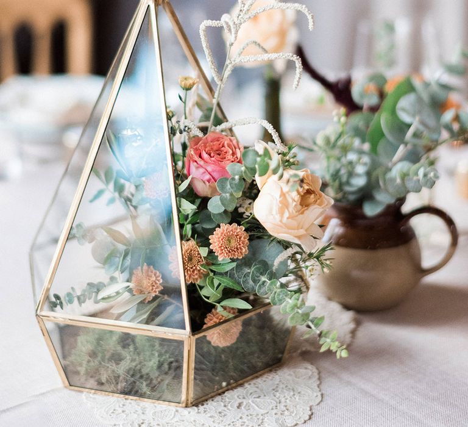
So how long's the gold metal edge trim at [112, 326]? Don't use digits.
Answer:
Twelve centimetres.
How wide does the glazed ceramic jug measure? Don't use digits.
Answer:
Fourteen centimetres.
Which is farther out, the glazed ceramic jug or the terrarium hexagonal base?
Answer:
The glazed ceramic jug.
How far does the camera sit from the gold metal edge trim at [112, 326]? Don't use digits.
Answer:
Sixty-four centimetres.
